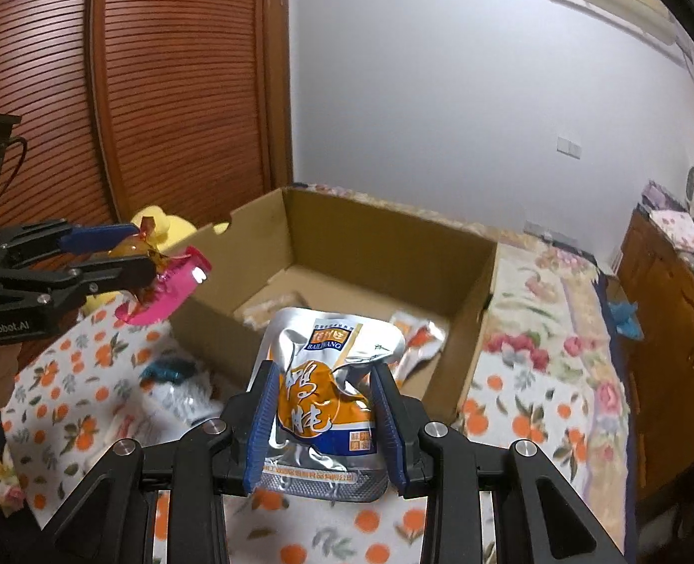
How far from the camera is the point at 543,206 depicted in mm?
1677

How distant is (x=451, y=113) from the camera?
1.64 m

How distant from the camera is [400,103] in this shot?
173.6 centimetres

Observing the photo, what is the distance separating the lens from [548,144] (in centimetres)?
145.1

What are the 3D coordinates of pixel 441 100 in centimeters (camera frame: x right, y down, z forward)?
(60.5, -112.6, 161.5)

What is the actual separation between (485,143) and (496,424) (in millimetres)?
1858

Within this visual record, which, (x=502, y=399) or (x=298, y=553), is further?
(x=502, y=399)

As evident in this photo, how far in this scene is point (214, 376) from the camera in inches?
11.89

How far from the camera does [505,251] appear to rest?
1116 mm

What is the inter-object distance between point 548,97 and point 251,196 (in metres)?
1.78

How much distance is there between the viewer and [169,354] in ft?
1.05

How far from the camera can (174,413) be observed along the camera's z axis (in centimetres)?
24.4

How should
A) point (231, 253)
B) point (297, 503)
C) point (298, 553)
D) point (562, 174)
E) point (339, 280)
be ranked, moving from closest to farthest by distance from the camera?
point (298, 553) < point (297, 503) < point (231, 253) < point (339, 280) < point (562, 174)

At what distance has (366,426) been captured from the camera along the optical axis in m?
0.10

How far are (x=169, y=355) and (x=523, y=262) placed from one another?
1.19 meters

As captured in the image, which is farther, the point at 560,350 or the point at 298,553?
the point at 560,350

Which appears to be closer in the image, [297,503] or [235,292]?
[297,503]

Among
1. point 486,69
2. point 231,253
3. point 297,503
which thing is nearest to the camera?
point 297,503

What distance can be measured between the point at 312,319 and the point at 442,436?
79 millimetres

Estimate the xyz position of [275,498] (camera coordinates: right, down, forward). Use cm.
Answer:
(-5.6, 18.0, 20.5)

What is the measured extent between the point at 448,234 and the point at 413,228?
44mm

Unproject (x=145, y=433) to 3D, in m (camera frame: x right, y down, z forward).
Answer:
(-0.192, 0.147, 0.223)

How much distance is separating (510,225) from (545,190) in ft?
1.18
